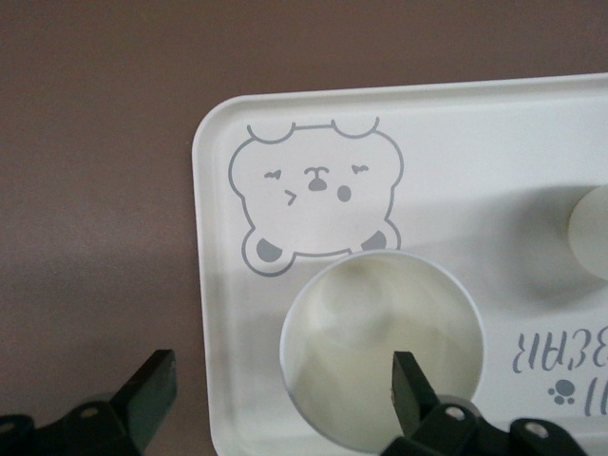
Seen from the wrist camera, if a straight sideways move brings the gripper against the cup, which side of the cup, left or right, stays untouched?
right
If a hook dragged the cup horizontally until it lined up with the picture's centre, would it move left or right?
left
